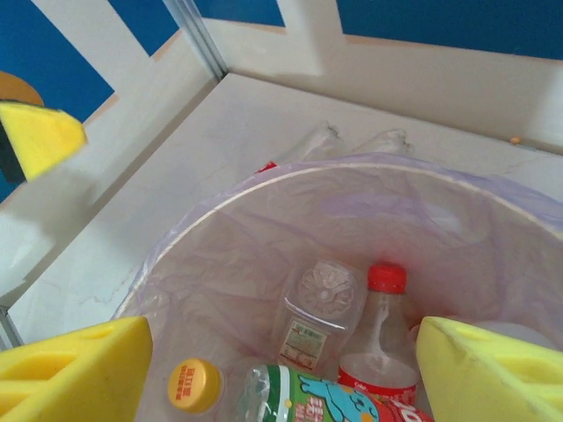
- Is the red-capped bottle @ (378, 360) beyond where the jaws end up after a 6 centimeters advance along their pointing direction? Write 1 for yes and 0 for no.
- 1
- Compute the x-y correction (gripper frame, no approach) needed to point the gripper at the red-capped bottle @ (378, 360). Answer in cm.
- Right by 7.3 centimeters, then down by 14.9 centimeters.
